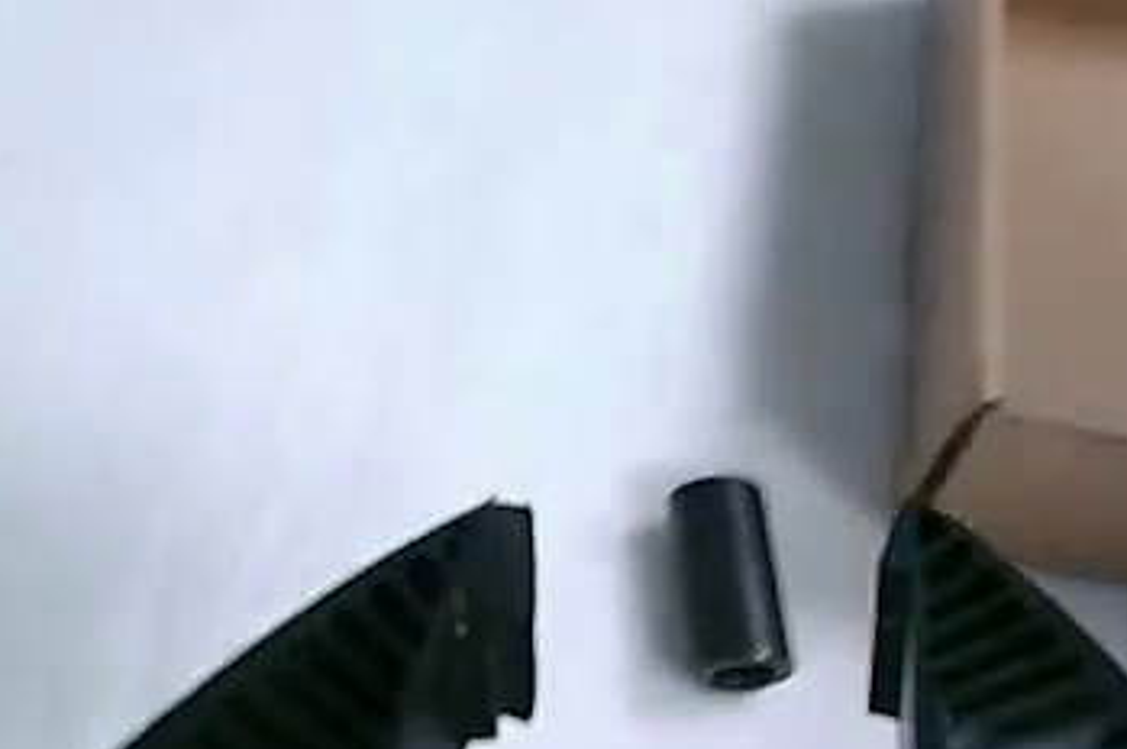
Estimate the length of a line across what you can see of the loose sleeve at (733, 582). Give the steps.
Actual size ≈ 1.6 cm
Opposite edges: (684, 591), (776, 575)
Apparent size = √((776 − 684)² + (591 − 575)²) = 93 px
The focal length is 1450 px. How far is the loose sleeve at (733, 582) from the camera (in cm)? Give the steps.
Depth = focal length × actual size ÷ apparent size = 1450 × 1.6 ÷ 93 = 24.9 cm
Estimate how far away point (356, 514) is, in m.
0.267
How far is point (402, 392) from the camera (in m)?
0.284
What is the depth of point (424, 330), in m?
0.292
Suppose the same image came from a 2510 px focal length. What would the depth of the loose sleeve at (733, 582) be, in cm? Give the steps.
Depth = focal length × actual size ÷ apparent size = 2510 × 1.6 ÷ 93 = 43.2 cm
